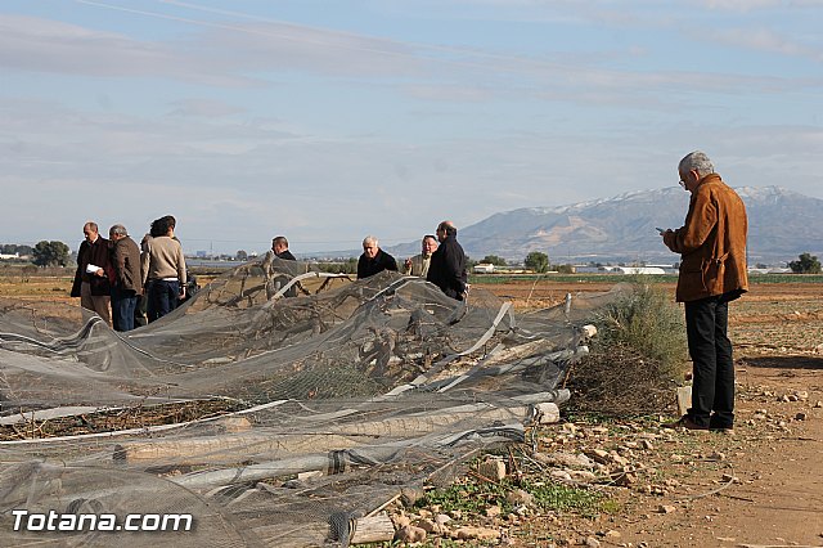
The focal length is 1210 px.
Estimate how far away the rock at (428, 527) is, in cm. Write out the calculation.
Endpoints: (417, 521), (443, 533)
Actual span ≈ 14.3 cm
Apparent span = sqrt((443 - 417)^2 + (533 - 521)^2) = 29 px
Distance from the camera = focal length * actual span / apparent span = 1210 * 14.3 / 29 = 596.7 cm
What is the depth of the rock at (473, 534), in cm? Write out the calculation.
Endpoints: (452, 532), (501, 534)
Actual span ≈ 24.4 cm
Apparent span = sqrt((501 - 452)^2 + (534 - 532)^2) = 49 px
Distance from the camera = focal length * actual span / apparent span = 1210 * 24.4 / 49 = 602.5 cm
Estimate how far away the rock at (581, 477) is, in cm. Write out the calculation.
Endpoints: (567, 475), (596, 477)
Actual span ≈ 18.2 cm
Apparent span = sqrt((596 - 567)^2 + (477 - 475)^2) = 29 px
Distance from the camera = focal length * actual span / apparent span = 1210 * 18.2 / 29 = 759.4 cm
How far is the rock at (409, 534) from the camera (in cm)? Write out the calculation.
Endpoints: (396, 533), (426, 534)
Actual span ≈ 15.0 cm
Apparent span = sqrt((426 - 396)^2 + (534 - 533)^2) = 30 px
Distance from the camera = focal length * actual span / apparent span = 1210 * 15.0 / 30 = 605.0 cm
